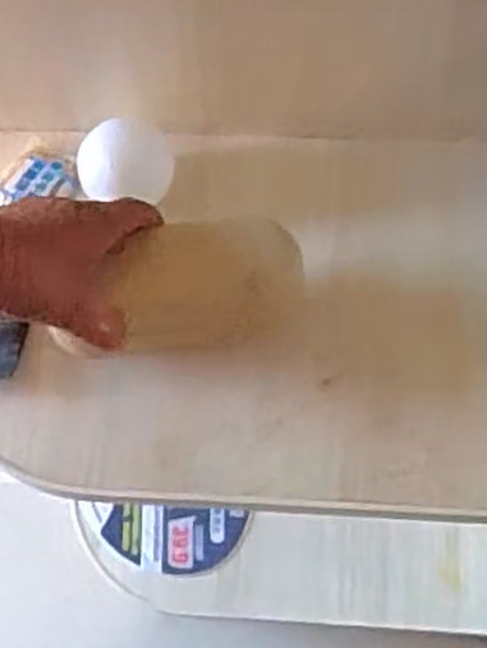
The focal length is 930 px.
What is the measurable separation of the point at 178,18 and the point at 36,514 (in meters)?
0.693

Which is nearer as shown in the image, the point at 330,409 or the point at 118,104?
the point at 330,409

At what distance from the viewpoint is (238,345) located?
619 millimetres

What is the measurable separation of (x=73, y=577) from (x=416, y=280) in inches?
25.94

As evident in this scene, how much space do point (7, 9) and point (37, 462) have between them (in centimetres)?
29.7

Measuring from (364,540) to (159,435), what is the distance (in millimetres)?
508

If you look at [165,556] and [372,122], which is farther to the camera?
[165,556]

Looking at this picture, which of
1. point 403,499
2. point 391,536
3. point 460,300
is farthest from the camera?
point 391,536

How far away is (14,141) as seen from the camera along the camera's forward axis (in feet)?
2.359

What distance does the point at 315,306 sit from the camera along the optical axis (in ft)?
2.066

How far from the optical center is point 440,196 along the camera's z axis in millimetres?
664

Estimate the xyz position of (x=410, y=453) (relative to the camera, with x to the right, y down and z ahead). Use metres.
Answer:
(0.104, 0.079, 0.581)

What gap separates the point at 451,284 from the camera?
634 millimetres

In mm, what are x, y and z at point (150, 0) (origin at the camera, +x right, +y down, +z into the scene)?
(-61, -212, 595)

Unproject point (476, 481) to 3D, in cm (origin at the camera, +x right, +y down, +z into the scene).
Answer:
(14.2, 9.5, 56.9)

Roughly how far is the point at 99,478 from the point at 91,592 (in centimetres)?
58.1

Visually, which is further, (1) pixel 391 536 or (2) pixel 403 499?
(1) pixel 391 536

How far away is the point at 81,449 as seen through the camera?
0.596 metres

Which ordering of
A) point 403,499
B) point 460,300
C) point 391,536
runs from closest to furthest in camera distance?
point 403,499, point 460,300, point 391,536

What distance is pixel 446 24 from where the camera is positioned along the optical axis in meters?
0.589

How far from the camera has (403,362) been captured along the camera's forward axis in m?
0.611

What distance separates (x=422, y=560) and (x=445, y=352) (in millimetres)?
480

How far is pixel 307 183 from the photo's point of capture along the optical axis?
68.6cm
